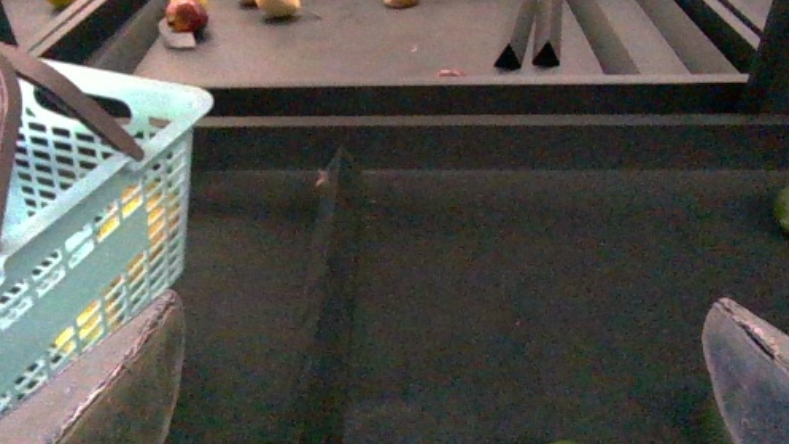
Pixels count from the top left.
Looking at the gripper, is the basket at <43, 234> off to its left or its right? left
Would the gripper still be short of the basket at <43, 234> after advancing 13 cm in the direction it points? (yes/no) yes
